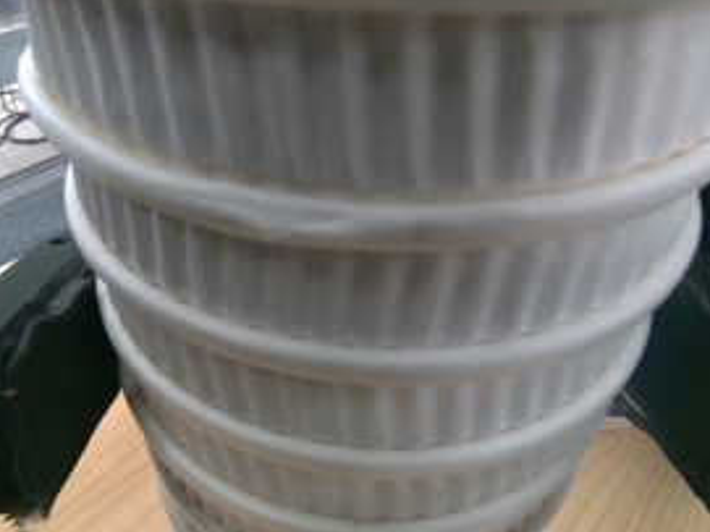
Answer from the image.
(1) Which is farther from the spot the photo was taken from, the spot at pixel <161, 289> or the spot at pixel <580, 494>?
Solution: That's the spot at pixel <580, 494>.
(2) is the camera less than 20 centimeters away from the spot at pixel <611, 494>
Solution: no
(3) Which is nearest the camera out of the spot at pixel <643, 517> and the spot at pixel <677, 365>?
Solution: The spot at pixel <677, 365> is closer.
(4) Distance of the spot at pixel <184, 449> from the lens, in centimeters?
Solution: Looks like 7.3 centimeters.
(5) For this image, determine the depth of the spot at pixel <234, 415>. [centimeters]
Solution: 6.3 centimeters.
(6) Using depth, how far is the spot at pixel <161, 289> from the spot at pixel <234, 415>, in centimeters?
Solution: Roughly 1.7 centimeters.
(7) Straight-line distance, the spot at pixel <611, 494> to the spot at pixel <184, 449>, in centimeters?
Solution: Around 28.7 centimeters, point to point.
